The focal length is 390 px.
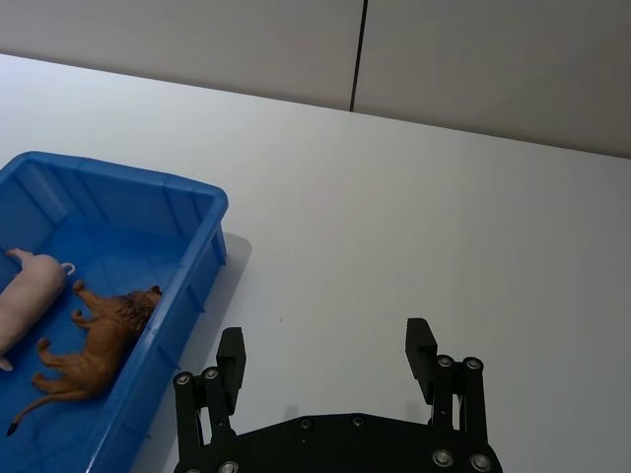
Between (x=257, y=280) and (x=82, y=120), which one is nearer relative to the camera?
(x=257, y=280)

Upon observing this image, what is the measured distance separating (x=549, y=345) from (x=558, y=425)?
2.36 inches

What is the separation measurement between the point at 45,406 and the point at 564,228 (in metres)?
0.459

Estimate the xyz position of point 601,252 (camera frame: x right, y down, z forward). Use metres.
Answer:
(0.269, 0.015, 0.360)

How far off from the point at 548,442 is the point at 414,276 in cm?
15.0

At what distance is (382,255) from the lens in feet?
1.153

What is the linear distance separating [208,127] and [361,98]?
0.185m

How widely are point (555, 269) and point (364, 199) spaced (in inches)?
7.29

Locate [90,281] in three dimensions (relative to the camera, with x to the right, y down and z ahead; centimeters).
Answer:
(-18.6, 3.7, 32.1)

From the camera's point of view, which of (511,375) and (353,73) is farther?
(353,73)

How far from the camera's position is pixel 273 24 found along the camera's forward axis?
1.390 feet

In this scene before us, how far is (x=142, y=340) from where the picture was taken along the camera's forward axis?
0.746 ft

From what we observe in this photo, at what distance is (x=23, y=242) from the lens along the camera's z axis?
1.045 feet

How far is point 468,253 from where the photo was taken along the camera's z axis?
0.355m

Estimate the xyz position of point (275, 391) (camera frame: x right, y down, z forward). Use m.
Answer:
(-0.028, 0.112, 0.280)

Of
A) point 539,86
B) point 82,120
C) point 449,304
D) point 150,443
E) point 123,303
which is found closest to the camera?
point 150,443

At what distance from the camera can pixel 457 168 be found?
41.9cm

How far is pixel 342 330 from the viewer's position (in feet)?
1.012

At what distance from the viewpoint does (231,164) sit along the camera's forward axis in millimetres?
414

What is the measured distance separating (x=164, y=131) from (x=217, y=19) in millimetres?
140

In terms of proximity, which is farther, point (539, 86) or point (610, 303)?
point (539, 86)

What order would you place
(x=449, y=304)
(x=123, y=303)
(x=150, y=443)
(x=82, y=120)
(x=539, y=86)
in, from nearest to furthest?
(x=150, y=443), (x=123, y=303), (x=449, y=304), (x=539, y=86), (x=82, y=120)

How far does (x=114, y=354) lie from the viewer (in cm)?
26.6
